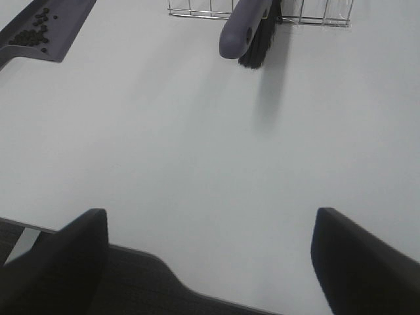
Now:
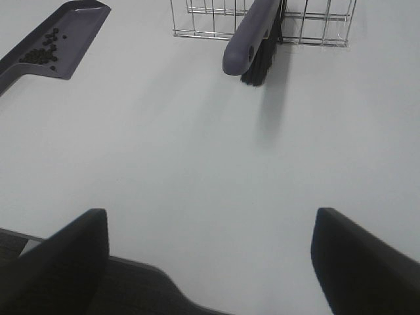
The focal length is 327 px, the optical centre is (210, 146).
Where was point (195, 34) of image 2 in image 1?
[191, 13]
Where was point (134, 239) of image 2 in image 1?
[130, 227]
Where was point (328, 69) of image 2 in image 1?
[329, 50]
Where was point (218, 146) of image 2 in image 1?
[215, 131]
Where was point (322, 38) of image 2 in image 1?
[323, 17]
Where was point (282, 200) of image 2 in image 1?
[280, 186]
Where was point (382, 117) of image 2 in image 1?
[383, 101]
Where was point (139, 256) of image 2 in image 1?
[136, 244]
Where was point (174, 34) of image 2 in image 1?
[170, 13]
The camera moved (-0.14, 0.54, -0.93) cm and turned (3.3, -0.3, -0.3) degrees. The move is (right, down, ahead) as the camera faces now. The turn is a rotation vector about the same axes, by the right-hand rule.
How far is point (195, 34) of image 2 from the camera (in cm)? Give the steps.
In image 1: (191, 13)
Lens distortion: small
Without the rotation = (191, 13) rotated by (-3.3, 0.3, 0.3) degrees = (194, 34)
Shift in x = 194 - 195 = -1 px, too small to triangulate
Depth ~ 58.9 cm
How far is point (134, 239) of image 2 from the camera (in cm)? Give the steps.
In image 1: (130, 227)
Lens distortion: small
Without the rotation = (130, 227) rotated by (-3.3, 0.3, 0.3) degrees = (130, 247)
Shift in y = 247 - 239 = 8 px, too small to triangulate
Depth ~ 35.6 cm
